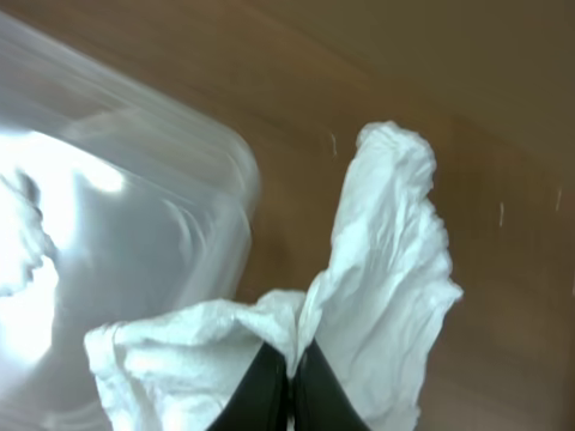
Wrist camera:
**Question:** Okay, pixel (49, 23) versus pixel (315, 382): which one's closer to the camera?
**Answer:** Pixel (315, 382) is closer to the camera.

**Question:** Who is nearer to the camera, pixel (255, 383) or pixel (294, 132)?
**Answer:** Pixel (255, 383) is in front.

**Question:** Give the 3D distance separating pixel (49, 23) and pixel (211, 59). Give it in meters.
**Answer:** About 0.124m.

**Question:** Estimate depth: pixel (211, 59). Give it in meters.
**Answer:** Roughly 0.331m from the viewpoint.

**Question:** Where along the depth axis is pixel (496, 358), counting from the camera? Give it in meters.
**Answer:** Close to 0.318m.

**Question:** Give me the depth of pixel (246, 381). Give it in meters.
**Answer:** Close to 0.069m.

